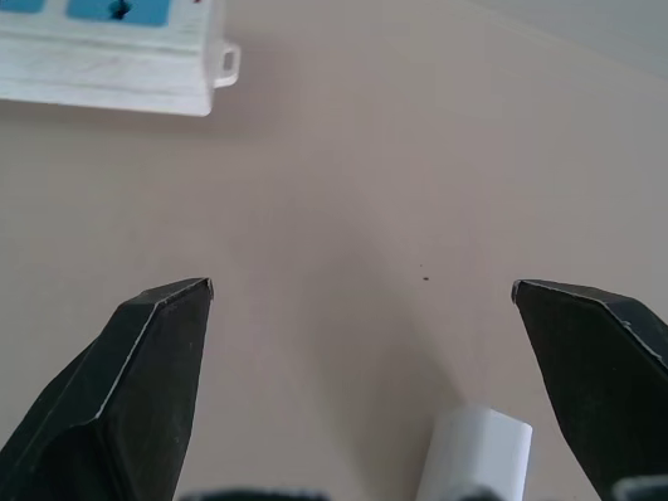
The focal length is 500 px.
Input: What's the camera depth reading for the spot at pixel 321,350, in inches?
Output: 7.9
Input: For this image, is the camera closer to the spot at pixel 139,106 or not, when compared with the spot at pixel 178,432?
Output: no
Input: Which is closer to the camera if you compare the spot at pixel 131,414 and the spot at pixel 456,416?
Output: spot at pixel 131,414
